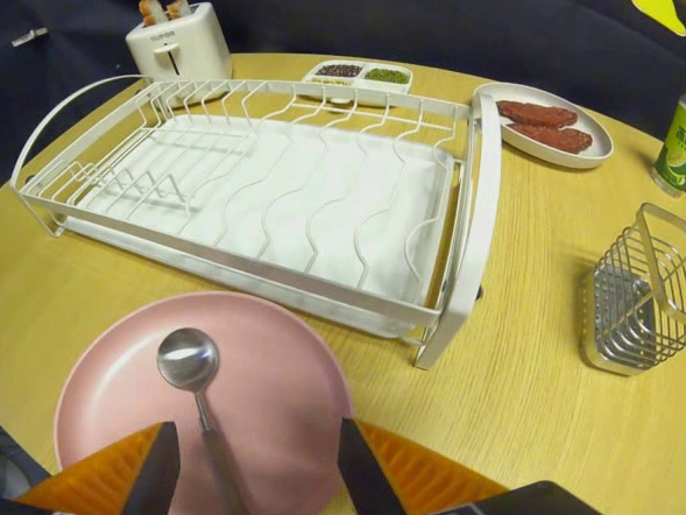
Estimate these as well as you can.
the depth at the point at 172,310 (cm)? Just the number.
24.9
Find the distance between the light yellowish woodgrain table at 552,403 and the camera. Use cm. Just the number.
22.5
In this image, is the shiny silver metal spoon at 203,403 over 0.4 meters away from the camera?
no
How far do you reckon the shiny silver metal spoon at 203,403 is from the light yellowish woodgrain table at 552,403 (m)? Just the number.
0.243
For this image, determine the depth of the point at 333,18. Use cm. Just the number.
60.8
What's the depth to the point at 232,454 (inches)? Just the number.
7.7
